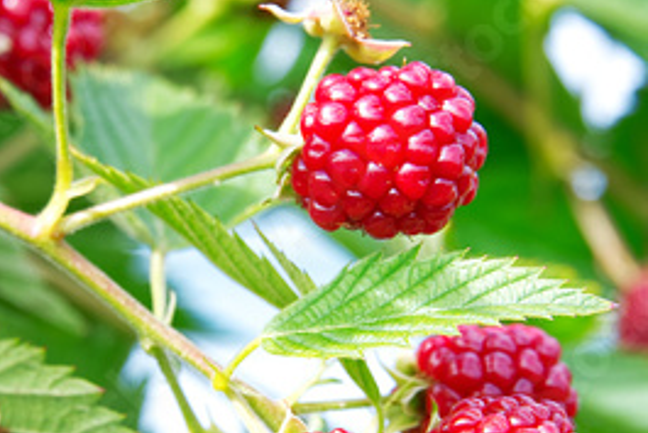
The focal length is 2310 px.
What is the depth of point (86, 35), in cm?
39.7
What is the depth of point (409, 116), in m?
0.270
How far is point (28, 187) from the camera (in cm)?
43.1
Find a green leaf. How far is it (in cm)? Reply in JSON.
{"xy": [416, 302], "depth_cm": 26.8}
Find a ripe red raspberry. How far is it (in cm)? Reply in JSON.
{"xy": [387, 150], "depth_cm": 26.8}
